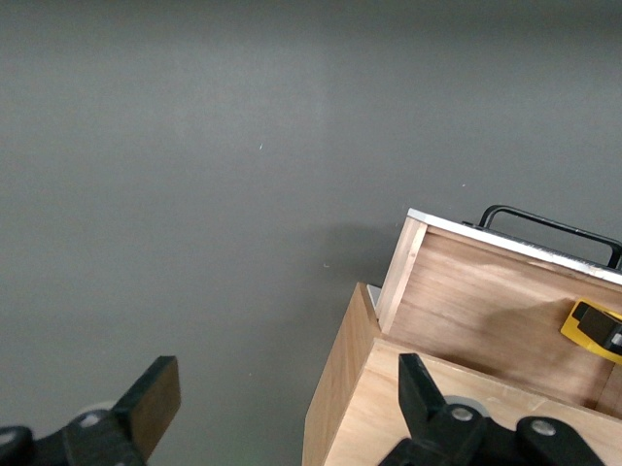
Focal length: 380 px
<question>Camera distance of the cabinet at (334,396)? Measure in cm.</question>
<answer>47.2cm</answer>
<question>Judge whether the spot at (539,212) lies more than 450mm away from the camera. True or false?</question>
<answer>true</answer>
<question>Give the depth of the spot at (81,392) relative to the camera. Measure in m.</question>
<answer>0.643m</answer>
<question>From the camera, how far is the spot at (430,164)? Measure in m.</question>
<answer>0.556m</answer>
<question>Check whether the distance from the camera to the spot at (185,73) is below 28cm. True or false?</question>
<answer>false</answer>
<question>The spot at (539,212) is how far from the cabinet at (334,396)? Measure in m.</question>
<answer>0.405m</answer>
